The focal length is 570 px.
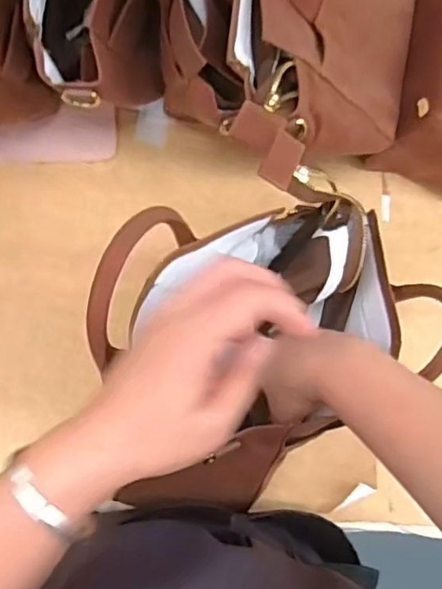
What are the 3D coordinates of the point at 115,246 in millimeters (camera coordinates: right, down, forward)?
(-64, -26, 353)

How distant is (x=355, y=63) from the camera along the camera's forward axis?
0.501 meters

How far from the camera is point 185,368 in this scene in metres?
0.258

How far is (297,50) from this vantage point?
0.437 m

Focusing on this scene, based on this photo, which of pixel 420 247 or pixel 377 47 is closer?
pixel 377 47

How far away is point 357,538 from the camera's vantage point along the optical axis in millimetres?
590

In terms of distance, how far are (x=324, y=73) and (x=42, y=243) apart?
30.2 centimetres

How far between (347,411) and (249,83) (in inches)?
9.85

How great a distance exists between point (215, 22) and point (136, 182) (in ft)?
0.674

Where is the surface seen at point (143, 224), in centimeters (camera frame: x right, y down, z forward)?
(-4.8, -4.1, 36.2)

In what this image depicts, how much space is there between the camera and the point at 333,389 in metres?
0.362

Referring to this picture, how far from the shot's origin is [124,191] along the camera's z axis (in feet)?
1.998

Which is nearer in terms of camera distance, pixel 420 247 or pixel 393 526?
pixel 393 526

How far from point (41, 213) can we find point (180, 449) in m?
0.394

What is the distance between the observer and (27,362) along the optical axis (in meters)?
0.547

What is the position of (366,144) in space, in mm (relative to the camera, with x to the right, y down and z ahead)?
(131, -131, 549)

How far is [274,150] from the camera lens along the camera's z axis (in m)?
0.431

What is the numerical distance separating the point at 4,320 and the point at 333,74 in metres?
0.358

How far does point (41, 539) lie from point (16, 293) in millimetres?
340

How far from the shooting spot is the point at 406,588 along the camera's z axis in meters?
0.553

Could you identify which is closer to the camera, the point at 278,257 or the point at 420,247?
the point at 278,257
